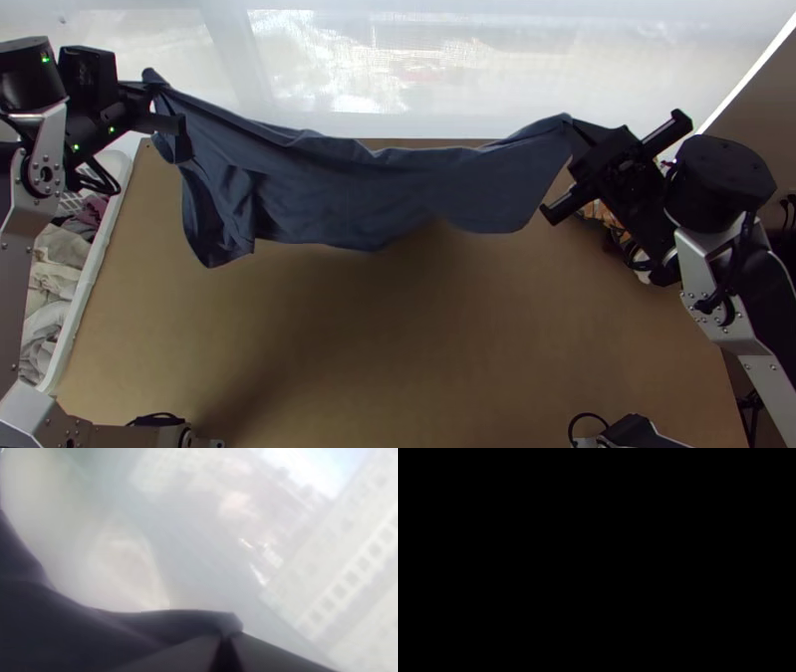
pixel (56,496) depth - 963 mm.
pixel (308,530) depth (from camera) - 623 mm.
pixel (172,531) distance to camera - 784 mm.
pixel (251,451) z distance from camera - 658 mm.
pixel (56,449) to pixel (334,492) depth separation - 352 mm.
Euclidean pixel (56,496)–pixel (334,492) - 865 mm.
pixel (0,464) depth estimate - 1123 mm.
